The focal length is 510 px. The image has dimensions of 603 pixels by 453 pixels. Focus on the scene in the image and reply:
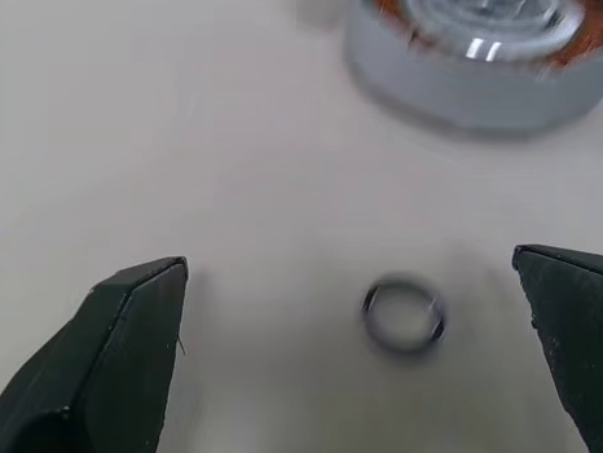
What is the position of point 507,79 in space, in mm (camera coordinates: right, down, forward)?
(58, -41, 141)

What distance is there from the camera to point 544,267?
0.094m

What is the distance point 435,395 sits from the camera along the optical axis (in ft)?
0.359

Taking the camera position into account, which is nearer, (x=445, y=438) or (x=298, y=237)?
(x=445, y=438)

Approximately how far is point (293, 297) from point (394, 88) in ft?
0.246

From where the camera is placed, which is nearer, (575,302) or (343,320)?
(575,302)

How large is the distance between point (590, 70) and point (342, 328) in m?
0.106

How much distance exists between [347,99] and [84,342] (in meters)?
0.121

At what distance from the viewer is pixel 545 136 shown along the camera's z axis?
16.3cm

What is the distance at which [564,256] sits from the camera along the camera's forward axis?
0.090m

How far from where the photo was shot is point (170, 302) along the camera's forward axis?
94 millimetres

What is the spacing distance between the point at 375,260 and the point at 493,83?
0.062 meters

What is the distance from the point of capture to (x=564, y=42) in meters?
0.157

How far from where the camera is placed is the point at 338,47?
18.1 centimetres

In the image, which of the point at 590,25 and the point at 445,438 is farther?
the point at 590,25

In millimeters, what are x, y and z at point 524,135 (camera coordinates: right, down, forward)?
(72, -29, 162)

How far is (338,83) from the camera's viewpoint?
0.551 ft

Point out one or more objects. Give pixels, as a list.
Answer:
- small metal ring (405,317)
